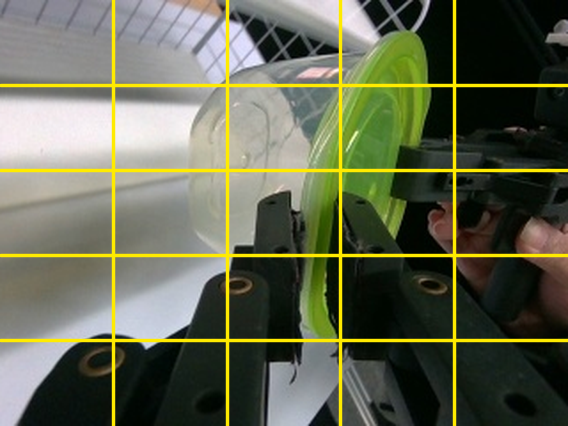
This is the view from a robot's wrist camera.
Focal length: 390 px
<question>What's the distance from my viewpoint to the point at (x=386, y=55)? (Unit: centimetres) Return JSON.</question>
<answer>{"answer_cm": 11.7}</answer>
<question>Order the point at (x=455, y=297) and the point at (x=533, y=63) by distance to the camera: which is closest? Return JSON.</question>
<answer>{"answer": "point at (x=455, y=297)"}</answer>
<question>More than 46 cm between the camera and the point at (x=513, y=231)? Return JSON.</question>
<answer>{"answer": false}</answer>
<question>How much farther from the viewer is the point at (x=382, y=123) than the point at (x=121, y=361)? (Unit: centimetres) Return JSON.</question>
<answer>{"answer_cm": 10.8}</answer>
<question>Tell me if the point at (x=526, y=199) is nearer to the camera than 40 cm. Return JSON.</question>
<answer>{"answer": true}</answer>
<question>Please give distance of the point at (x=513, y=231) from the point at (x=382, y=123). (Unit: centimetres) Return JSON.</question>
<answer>{"answer_cm": 9.6}</answer>
